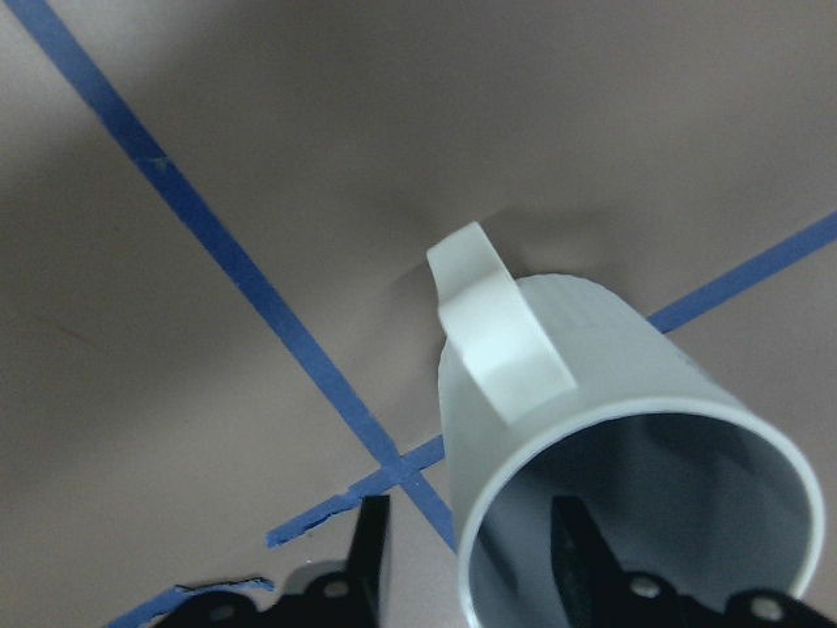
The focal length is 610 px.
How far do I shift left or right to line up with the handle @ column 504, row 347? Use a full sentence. The side offset from the fingertips to the handle @ column 504, row 347 works out to 0.2 inches to the right.
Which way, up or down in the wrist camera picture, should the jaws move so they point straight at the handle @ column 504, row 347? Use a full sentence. The gripper, to aim squarely at the handle @ column 504, row 347, must move in the image up.
